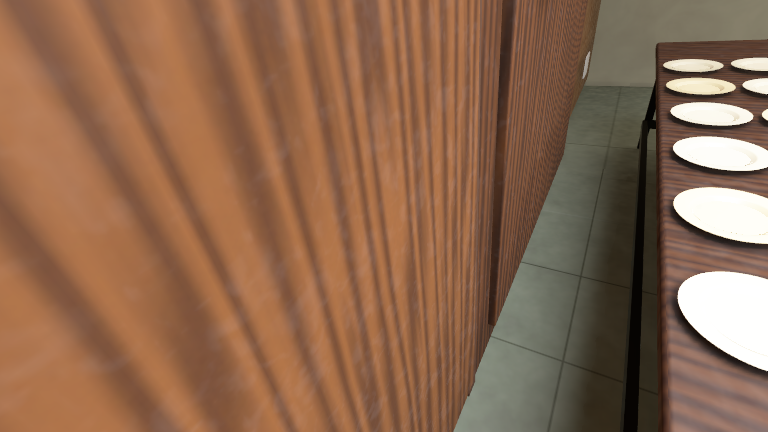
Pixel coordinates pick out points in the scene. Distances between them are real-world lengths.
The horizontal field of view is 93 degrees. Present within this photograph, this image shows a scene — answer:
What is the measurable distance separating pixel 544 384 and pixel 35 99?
169.1 cm

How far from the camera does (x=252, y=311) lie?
0.33 metres

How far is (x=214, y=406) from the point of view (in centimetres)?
31.1

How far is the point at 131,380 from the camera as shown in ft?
0.81

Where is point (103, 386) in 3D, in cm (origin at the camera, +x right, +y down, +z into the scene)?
(-17.6, 10.7, 23.1)

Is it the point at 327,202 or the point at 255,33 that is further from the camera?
the point at 327,202

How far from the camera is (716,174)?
1.16m

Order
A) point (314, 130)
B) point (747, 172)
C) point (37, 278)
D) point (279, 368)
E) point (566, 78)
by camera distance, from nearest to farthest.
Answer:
point (37, 278) < point (314, 130) < point (279, 368) < point (747, 172) < point (566, 78)

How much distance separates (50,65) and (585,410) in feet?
5.57

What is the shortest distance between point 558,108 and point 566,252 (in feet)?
2.60

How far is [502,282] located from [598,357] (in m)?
0.56

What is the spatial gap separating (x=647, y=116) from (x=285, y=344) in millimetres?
3313

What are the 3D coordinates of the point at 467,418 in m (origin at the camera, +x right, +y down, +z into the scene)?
(0.318, 0.771, 1.401)

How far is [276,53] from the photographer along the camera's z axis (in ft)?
0.97

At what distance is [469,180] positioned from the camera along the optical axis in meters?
0.81

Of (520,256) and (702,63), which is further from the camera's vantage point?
(702,63)

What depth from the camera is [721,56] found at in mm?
2123

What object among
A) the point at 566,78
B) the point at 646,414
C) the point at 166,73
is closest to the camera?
the point at 166,73

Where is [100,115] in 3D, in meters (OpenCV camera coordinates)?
(-0.156, -0.055, 0.202)

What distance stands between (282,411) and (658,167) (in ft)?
4.63

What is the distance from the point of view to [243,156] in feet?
0.94

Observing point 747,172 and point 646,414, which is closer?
point 747,172

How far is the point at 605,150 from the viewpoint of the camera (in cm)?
298.6
